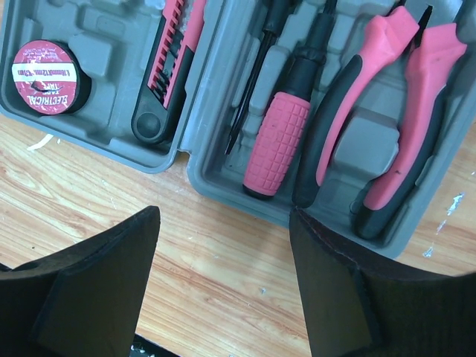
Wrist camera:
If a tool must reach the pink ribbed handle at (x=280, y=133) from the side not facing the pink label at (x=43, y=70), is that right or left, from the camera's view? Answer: Right
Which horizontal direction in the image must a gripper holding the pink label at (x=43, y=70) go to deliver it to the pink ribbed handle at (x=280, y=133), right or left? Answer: Right
